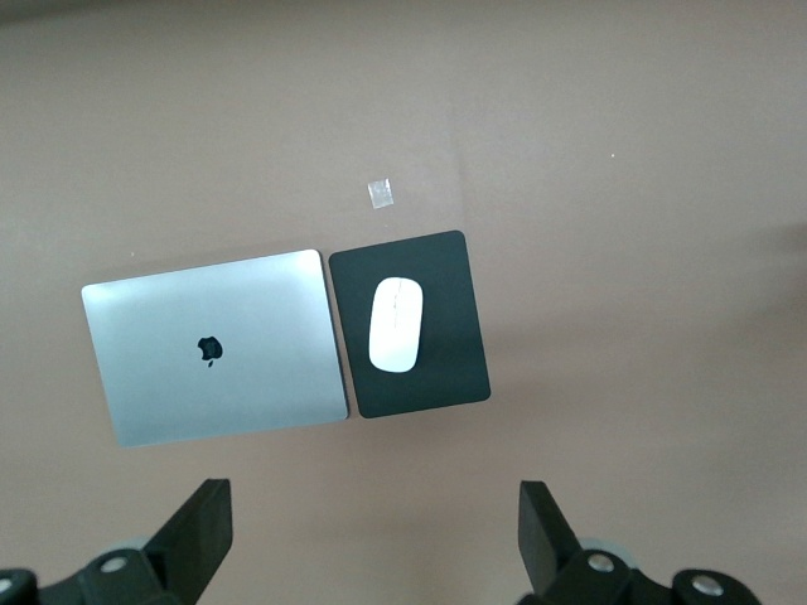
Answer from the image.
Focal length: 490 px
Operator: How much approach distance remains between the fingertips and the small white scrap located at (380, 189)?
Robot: 41.7 cm
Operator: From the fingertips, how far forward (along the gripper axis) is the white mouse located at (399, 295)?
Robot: 41.5 cm
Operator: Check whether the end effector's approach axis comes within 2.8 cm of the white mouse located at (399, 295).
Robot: nope
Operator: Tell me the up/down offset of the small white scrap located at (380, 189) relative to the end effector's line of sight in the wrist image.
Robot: up by 16.3 cm
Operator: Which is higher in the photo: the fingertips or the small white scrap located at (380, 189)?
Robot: the small white scrap located at (380, 189)
